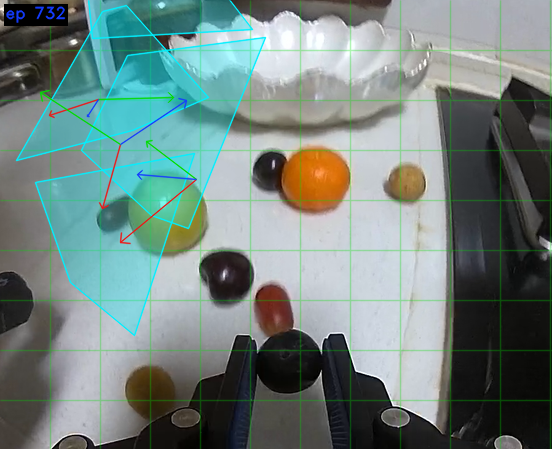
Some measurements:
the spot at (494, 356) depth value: 15.4 cm
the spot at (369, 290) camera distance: 19.8 cm
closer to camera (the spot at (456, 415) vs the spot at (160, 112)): the spot at (456, 415)
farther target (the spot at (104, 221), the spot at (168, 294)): the spot at (104, 221)
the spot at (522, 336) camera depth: 16.0 cm
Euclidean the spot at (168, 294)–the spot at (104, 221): 7.8 cm
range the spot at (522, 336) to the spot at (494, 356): 2.3 cm
